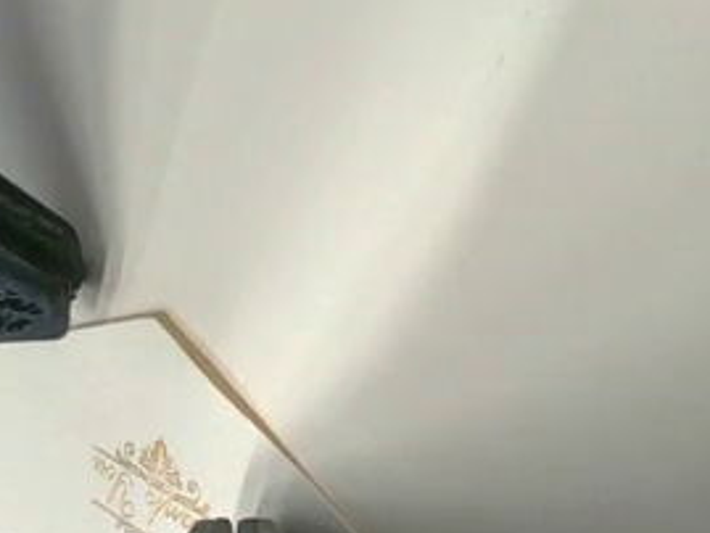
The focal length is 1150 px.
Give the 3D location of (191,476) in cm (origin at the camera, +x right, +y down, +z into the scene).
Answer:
(-2.4, 3.0, 16.0)

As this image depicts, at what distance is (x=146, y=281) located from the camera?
6.34 inches

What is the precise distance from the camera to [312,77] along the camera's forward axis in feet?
0.430

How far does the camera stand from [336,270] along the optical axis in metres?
0.133

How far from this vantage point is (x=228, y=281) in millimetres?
148

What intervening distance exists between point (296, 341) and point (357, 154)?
2.6 centimetres

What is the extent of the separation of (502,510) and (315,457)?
0.095 feet

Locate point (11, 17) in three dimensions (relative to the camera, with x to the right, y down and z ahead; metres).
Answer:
(-0.053, -0.038, 0.176)

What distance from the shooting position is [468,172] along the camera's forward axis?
117mm

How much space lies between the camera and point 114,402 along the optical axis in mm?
172

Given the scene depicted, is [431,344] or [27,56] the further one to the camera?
[27,56]

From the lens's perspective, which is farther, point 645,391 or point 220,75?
point 220,75

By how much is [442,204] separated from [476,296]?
0.010 metres

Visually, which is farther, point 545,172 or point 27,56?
point 27,56

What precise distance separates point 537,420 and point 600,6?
4.0cm

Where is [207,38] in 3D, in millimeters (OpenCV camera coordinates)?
(-18, -28, 143)

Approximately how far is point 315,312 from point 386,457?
1.9 cm

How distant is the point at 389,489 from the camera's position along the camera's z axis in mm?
132

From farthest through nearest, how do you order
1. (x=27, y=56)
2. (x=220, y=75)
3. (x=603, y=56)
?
(x=27, y=56), (x=220, y=75), (x=603, y=56)

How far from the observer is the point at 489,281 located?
117 mm

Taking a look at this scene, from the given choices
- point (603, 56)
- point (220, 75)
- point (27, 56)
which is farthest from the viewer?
point (27, 56)

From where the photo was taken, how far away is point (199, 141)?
0.483ft

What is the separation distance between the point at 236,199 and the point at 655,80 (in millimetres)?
59
